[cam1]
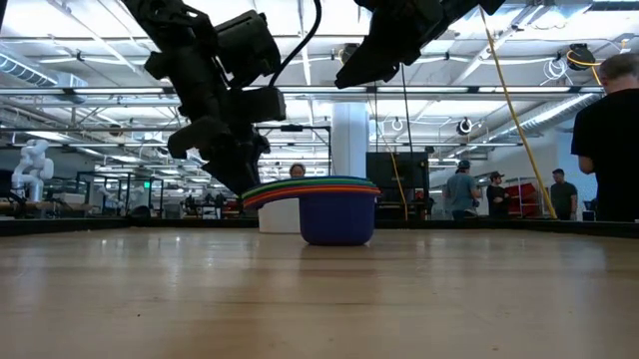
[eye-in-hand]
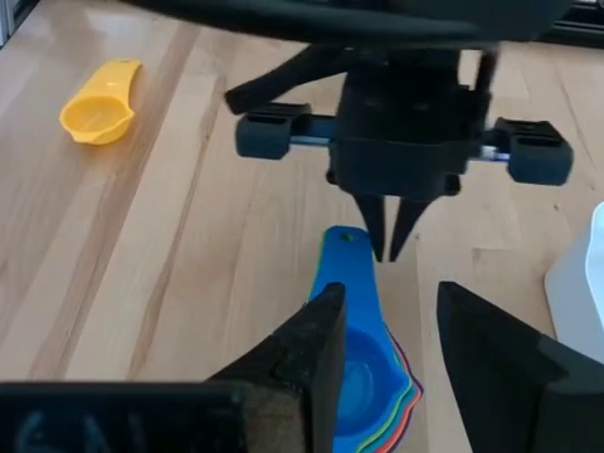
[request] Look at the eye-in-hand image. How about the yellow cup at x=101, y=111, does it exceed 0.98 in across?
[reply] yes
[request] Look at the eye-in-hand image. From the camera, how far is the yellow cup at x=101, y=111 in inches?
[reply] 13.8 in
